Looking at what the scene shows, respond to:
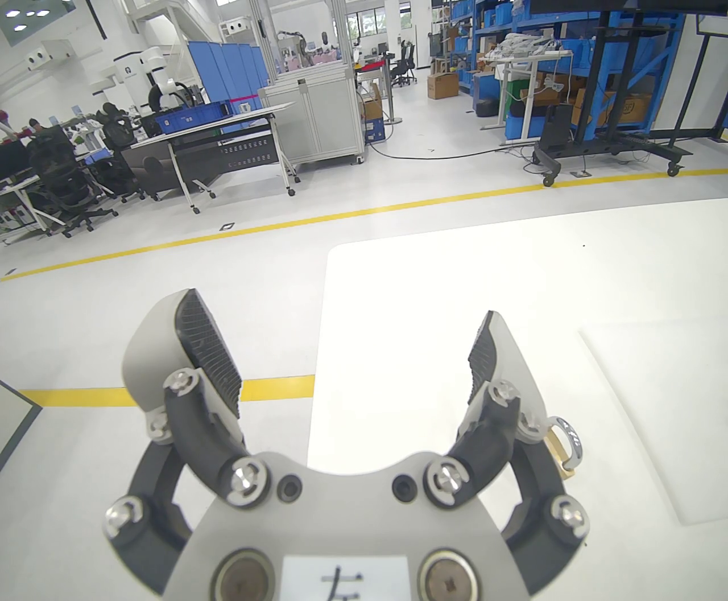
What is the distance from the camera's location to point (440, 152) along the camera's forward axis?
2702mm

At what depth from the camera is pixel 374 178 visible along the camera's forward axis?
250.3 centimetres

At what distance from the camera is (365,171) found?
8.784 ft

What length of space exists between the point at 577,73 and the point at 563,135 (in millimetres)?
736

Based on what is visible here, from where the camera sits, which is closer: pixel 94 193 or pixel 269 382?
pixel 269 382

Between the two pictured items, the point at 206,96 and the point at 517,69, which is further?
the point at 206,96

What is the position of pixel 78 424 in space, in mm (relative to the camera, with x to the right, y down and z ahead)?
(-1272, 564, 1156)

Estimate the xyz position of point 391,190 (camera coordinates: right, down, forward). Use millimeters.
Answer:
(312, -934, 2276)

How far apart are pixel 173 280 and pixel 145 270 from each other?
15.46 inches

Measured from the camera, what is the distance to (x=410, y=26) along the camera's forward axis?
5.356 meters

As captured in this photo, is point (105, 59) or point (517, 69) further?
point (105, 59)

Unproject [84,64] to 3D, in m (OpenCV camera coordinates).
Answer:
(-4.776, -4.194, 4.170)

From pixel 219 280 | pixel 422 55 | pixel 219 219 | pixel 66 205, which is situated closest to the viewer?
pixel 219 280

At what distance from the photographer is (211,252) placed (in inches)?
80.33

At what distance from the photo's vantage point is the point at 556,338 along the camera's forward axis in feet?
1.013

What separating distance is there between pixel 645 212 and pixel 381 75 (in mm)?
4459

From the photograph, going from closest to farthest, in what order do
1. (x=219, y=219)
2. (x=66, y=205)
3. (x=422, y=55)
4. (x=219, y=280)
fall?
(x=219, y=280) → (x=219, y=219) → (x=66, y=205) → (x=422, y=55)

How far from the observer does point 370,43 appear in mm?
5531

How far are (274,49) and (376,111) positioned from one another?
4.228 feet

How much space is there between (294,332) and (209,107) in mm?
2174

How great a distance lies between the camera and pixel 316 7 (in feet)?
7.614

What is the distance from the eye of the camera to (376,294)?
1.331ft

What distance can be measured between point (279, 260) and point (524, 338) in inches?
65.97
